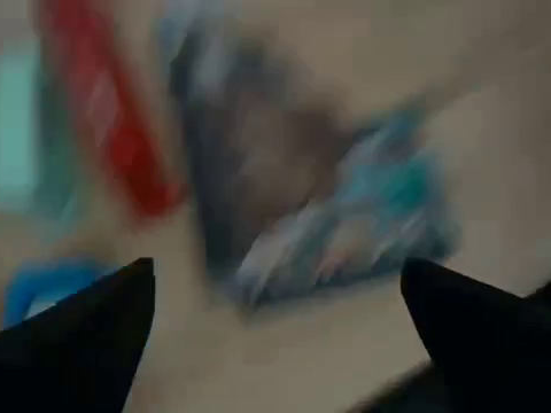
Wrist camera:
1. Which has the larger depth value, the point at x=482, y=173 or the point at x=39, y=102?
the point at x=482, y=173
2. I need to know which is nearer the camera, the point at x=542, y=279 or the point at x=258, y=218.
the point at x=258, y=218
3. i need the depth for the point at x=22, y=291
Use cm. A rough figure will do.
21 centimetres
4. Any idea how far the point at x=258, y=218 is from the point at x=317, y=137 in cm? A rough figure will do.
7 centimetres
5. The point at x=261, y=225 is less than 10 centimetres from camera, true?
no
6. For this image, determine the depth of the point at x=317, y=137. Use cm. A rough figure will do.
25 centimetres
